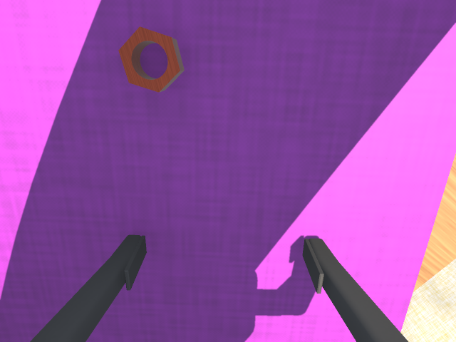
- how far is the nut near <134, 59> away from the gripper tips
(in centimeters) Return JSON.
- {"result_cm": 8.6}
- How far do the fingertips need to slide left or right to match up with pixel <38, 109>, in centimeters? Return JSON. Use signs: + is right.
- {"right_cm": -7.6}
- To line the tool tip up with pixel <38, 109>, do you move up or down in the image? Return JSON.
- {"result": "up"}
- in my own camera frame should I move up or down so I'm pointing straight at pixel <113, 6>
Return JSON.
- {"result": "up"}
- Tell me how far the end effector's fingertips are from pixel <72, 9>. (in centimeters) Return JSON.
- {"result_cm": 11.2}
